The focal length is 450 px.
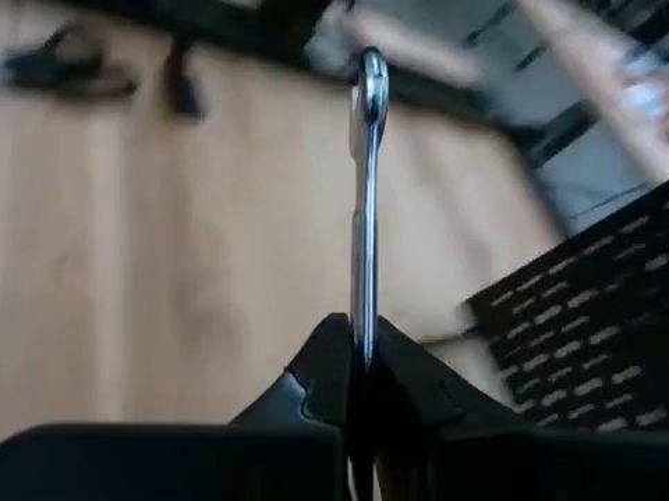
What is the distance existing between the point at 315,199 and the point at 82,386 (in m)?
0.225

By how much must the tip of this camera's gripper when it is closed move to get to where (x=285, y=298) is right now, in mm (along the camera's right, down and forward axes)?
(-40, 14, 200)

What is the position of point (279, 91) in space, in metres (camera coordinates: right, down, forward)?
(-0.054, -0.155, 0.433)

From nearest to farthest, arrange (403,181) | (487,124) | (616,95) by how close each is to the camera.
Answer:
(403,181) < (487,124) < (616,95)

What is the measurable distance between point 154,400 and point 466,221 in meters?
0.357

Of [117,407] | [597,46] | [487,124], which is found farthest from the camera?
[597,46]

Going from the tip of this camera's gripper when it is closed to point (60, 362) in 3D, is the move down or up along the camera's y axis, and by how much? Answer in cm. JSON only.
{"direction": "down", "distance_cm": 3.8}

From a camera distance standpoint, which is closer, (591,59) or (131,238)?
(131,238)

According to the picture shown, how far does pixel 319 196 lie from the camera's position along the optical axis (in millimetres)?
383

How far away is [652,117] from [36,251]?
4.109 feet

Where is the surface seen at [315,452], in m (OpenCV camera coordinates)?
(-0.001, 0.015, 0.033)

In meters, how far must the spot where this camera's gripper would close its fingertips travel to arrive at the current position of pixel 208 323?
0.183

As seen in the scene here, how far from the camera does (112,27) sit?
1.167 ft

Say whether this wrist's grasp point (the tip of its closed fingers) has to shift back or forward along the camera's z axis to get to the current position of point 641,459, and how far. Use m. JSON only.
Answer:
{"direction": "back", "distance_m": 0.075}

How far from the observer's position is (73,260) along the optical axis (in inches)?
9.75

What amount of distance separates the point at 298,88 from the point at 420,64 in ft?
0.781

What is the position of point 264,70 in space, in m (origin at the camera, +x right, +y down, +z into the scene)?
(-0.069, -0.177, 0.437)

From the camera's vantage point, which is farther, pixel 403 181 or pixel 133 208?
pixel 403 181

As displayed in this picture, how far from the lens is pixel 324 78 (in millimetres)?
475

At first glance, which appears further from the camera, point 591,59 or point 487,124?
point 591,59

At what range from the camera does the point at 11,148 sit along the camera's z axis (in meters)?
0.264

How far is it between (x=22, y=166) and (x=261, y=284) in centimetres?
16.4

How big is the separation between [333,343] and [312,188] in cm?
30.8

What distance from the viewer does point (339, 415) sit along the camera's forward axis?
6.0 centimetres

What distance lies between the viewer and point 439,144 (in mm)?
541

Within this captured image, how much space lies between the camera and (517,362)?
0.331 m

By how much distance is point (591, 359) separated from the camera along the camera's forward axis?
29.3 cm
